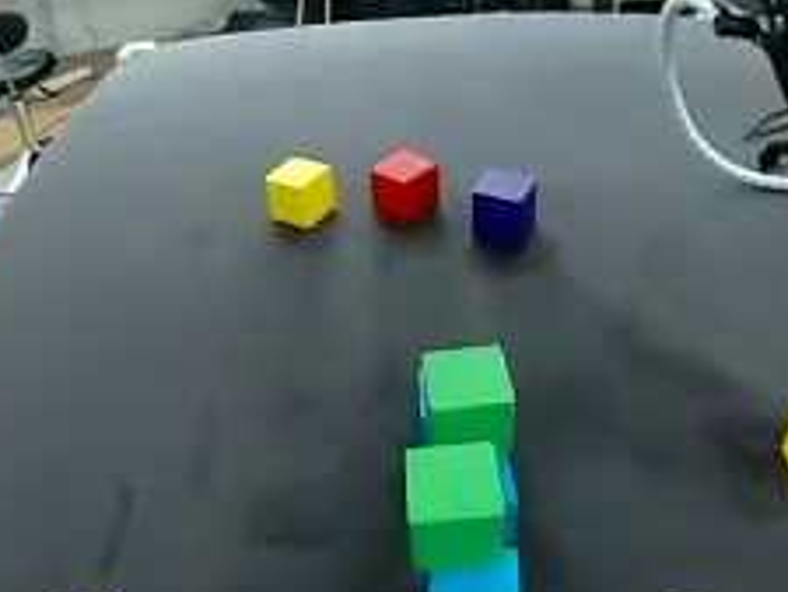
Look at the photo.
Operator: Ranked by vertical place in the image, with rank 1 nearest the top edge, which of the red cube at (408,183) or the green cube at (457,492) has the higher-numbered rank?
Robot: the green cube
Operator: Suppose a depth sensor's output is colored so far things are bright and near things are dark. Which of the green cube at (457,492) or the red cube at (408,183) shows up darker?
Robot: the green cube
